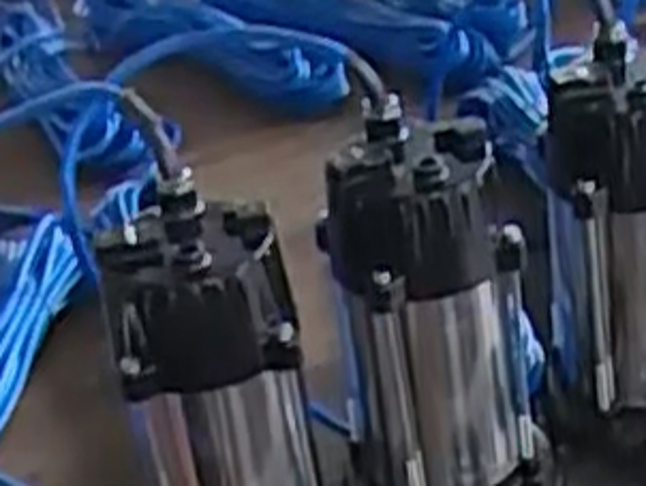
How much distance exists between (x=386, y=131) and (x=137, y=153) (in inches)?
19.00

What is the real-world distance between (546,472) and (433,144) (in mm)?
216

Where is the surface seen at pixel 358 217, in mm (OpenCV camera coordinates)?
(18, -13, 748)

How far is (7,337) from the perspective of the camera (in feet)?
3.472

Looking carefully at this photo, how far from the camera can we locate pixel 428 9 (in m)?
1.457

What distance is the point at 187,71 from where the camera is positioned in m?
1.518

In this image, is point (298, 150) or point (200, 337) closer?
point (200, 337)

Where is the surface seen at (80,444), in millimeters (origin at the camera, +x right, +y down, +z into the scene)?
(-167, 138, 1009)

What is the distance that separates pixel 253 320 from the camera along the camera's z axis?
712mm

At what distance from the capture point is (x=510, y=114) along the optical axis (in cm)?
124.3

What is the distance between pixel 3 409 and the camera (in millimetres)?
1039

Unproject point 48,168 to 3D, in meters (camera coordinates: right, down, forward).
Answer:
(-0.237, -0.065, 1.263)

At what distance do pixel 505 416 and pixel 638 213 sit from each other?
0.502 feet

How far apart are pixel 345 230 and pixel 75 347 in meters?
0.375

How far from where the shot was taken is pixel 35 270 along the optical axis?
1093mm

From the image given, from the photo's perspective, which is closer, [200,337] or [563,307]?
[200,337]

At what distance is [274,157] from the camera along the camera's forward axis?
4.476ft

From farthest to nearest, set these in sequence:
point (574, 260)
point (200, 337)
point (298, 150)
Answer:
point (298, 150) → point (574, 260) → point (200, 337)

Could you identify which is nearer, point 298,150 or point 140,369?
point 140,369

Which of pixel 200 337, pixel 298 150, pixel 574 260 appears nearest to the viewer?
pixel 200 337

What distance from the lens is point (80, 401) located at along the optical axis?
1033mm

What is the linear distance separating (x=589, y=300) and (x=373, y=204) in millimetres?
195

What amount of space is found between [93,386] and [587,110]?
16.51 inches
